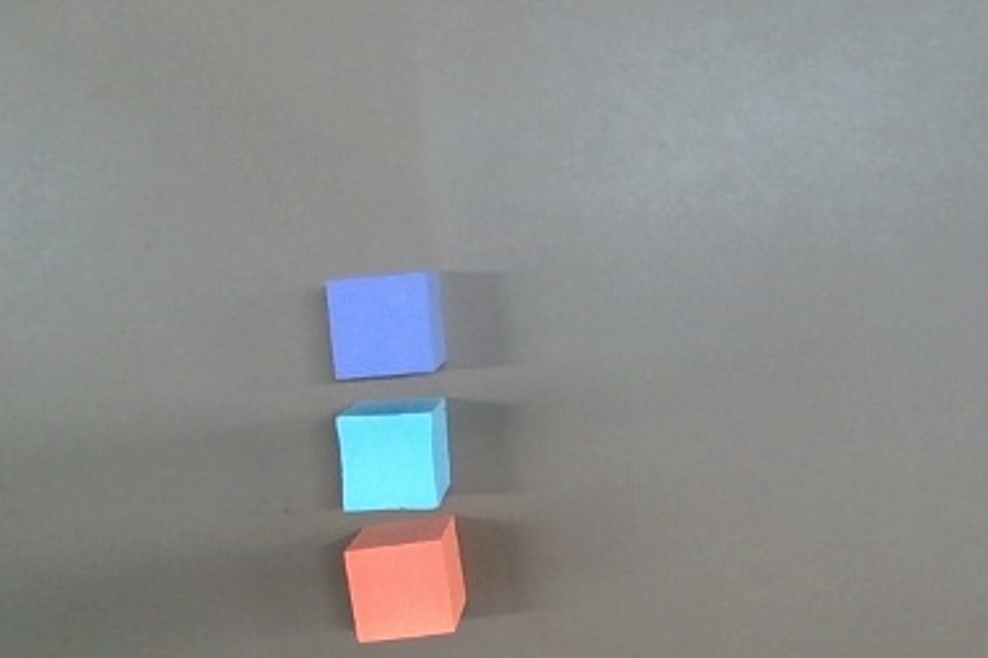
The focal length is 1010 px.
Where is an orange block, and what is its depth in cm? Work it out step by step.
Pixel: (406, 578)
Endpoints: (350, 586), (461, 572)
Size in the image = sqrt((461 - 350)**2 + (586 - 572)**2) = 112 px
Actual size ~ 7.0 cm
Depth = focal length * actual size / size in the image = 1010 * 7.0 / 112 = 63.1 cm
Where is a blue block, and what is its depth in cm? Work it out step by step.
Pixel: (383, 318)
Endpoints: (331, 330), (443, 321)
Size in the image = sqrt((443 - 331)**2 + (330 - 321)**2) = 112 px
Actual size ~ 6.7 cm
Depth = focal length * actual size / size in the image = 1010 * 6.7 / 112 = 60.4 cm
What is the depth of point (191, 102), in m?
0.647
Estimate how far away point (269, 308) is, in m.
0.663
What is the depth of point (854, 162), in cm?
64.4
